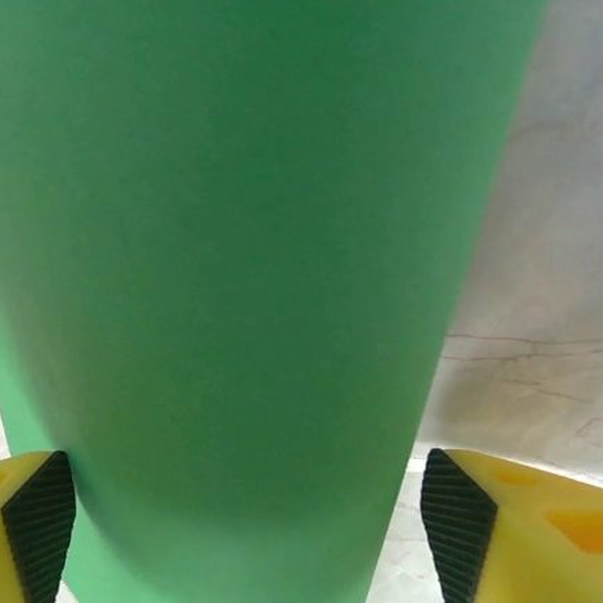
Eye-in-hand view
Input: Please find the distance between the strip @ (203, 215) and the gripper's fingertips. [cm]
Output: 4.6
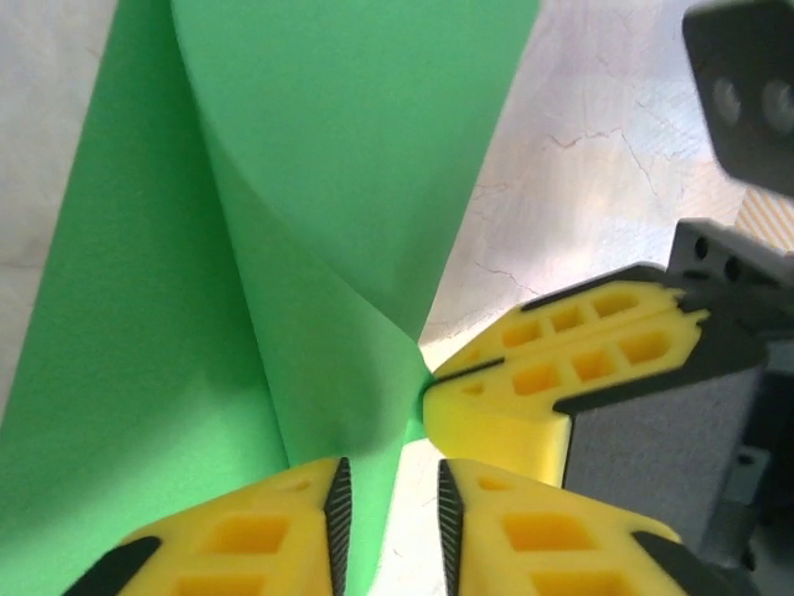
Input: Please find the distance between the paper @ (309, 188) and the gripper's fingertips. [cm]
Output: 6.2
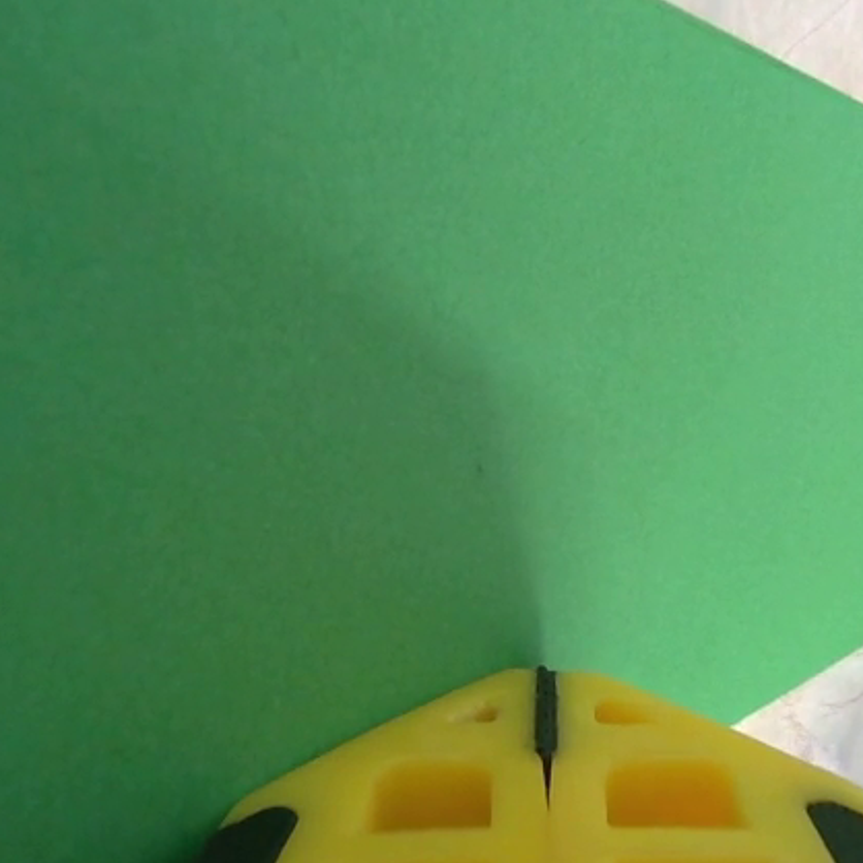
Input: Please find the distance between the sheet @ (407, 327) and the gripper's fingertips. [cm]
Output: 4.9
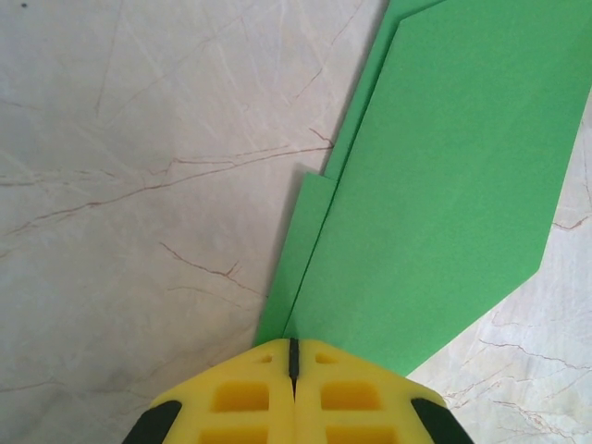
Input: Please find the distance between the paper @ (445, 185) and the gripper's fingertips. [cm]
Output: 6.6
